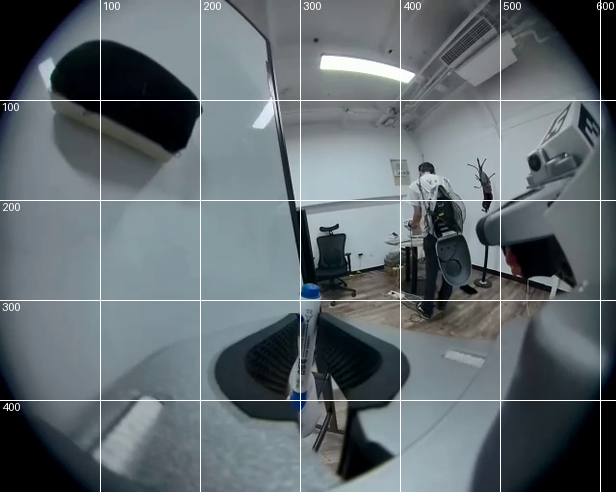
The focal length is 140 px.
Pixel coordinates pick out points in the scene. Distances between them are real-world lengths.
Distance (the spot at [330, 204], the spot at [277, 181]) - 101.3 inches.
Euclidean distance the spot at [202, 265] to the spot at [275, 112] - 12.9 inches.
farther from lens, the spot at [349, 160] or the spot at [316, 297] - The spot at [349, 160].
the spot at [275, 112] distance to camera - 9.5 inches.
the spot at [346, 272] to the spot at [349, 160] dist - 84.9 inches.
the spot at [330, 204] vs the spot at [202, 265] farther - The spot at [330, 204].
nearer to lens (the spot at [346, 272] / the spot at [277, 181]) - The spot at [277, 181].
